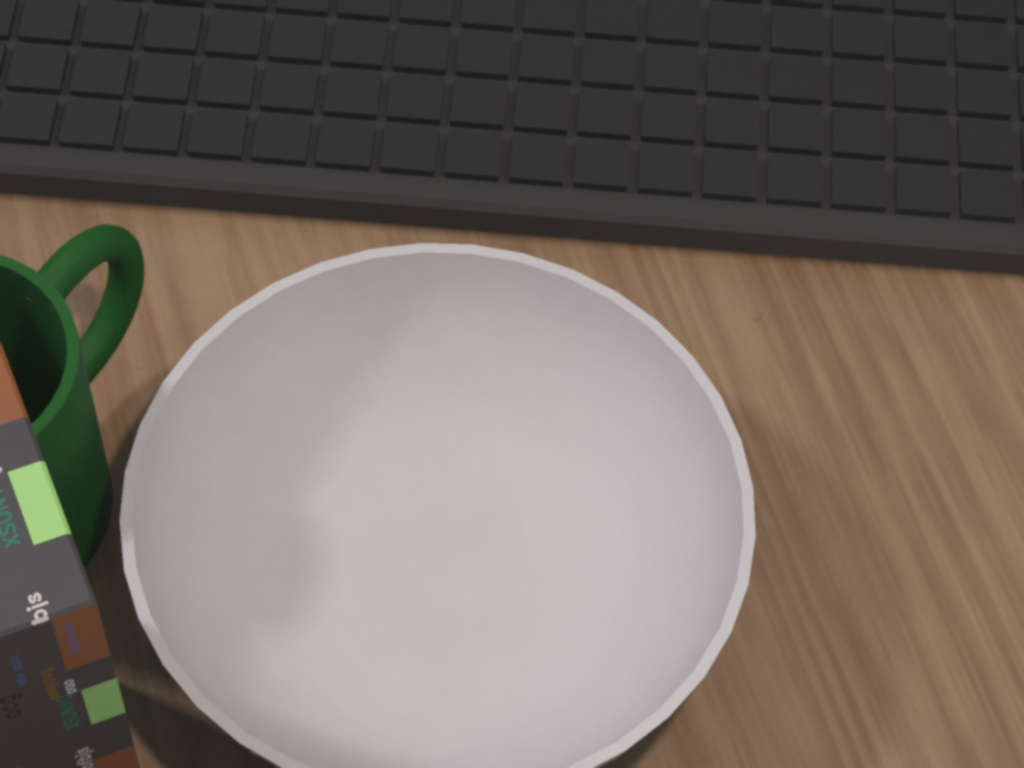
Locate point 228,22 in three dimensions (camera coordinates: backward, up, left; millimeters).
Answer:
(-726, 110, 86)

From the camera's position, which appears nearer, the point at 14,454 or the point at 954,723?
the point at 14,454

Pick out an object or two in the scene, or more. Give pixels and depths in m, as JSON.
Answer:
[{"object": "bowl", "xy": [437, 516], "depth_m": 0.654}]

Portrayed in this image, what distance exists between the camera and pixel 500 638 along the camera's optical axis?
25.03 inches

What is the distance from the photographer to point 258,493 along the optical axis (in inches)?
25.53

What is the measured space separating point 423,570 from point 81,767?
164mm

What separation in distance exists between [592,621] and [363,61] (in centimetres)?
19.2

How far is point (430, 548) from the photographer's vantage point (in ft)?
2.130

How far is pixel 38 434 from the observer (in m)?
0.581

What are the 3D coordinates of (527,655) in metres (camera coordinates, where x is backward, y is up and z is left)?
(-0.633, -0.072, -0.004)

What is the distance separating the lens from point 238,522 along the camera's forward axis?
2.107 ft

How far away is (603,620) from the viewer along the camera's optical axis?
2.091 feet

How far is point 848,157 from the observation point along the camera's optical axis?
0.710 meters

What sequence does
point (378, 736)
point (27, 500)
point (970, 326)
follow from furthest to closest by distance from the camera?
point (970, 326), point (378, 736), point (27, 500)

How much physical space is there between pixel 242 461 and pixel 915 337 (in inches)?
7.87

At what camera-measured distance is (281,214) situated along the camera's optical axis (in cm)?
70.7

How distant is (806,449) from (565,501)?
0.072 meters

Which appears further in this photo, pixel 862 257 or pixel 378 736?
pixel 862 257
